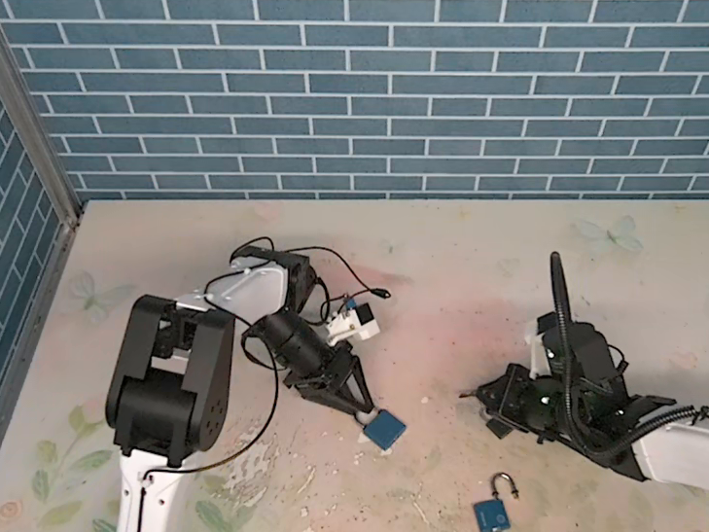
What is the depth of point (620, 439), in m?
0.65
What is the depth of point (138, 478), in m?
0.64
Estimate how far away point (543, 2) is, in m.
0.98
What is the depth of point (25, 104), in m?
1.08
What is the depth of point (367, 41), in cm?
102.1
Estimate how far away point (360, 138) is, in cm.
116.4
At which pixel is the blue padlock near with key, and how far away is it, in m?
(491, 515), 0.883 m
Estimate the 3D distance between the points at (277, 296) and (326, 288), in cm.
16.6
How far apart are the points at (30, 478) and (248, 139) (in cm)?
58.9
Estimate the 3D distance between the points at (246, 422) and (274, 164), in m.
0.45
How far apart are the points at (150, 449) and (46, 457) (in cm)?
39.5
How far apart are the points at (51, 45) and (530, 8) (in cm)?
68.3
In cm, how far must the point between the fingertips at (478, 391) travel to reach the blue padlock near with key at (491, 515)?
15.4
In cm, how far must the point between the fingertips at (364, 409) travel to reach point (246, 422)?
16.2
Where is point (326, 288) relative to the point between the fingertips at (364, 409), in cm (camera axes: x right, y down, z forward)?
-5.2, -16.5, 0.4
